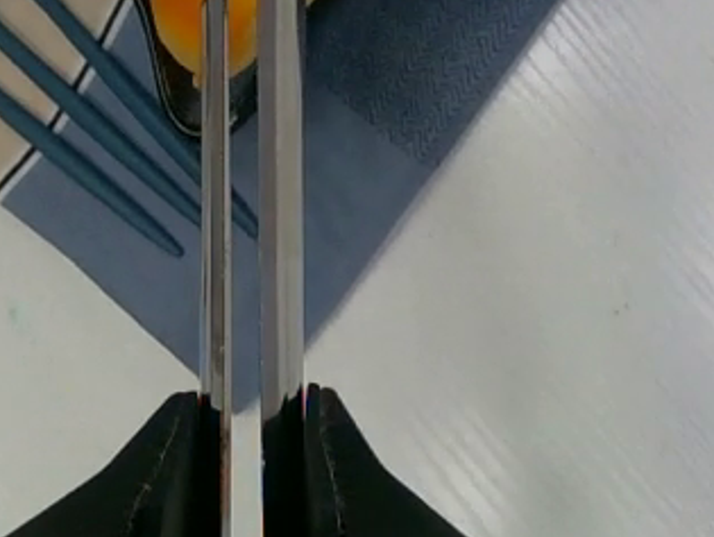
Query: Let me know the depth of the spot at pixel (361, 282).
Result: 29.5 centimeters
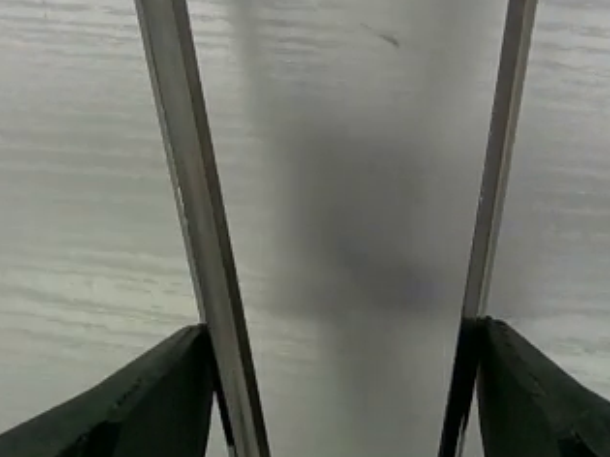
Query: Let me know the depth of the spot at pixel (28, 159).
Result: 18.8 centimeters
